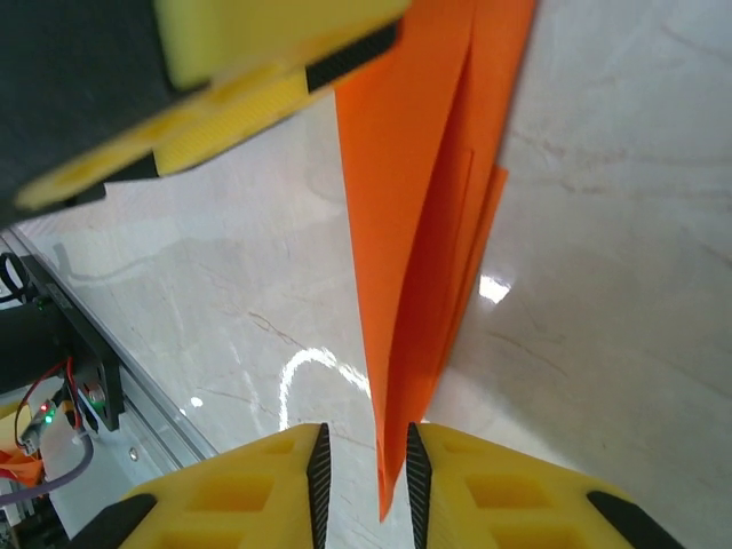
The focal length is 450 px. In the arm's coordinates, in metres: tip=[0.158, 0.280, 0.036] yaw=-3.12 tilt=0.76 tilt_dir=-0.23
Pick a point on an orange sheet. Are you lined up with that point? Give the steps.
Orange sheet: pixel (423, 113)
Where the gripper would land if lowered vertically: (441, 392)
Error right in the image ~ -0.005 m
Error up in the image ~ 0.065 m
Image right, in the arm's axes = (cos(yaw), sin(yaw)) = (cos(-3.12), sin(-3.12)) = (-1.000, -0.022)
Image up, in the arm's axes = (-sin(yaw), cos(yaw)) = (0.022, -1.000)
Move = error right * image right + error up * image up = -0.005 * (-1.000, -0.022) + 0.065 * (0.022, -1.000) = (0.006, -0.065) m
Goal = tip + move = (0.158, 0.280) + (0.006, -0.065) = (0.164, 0.215) m
Distance to move = sqrt(0.006**2 + (-0.065)**2) = 0.065 m
Lined up (within 0.02 m)? 0.065 >= 0.02, so no
